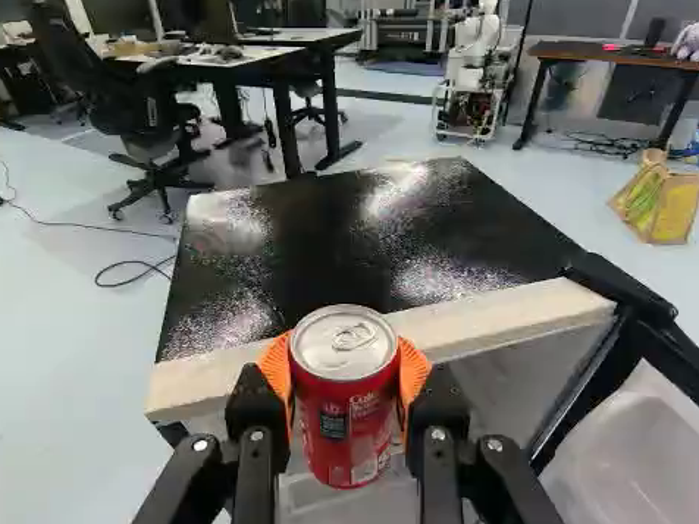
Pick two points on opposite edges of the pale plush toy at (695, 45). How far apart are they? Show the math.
True span ≈ 20.9 cm
Edges: (695, 22), (695, 60)
Span in the image = 60 - 22 = 38 px
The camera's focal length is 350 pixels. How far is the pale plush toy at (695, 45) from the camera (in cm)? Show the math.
Depth = focal length · true span / span in the image = 350 · 20.9 / 38 = 192.5 cm
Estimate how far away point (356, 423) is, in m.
0.157
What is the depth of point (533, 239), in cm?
41.9
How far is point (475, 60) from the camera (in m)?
2.468
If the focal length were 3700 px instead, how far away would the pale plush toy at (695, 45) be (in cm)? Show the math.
Depth = focal length · true span / span in the image = 3700 · 20.9 / 38 = 2035.0 cm
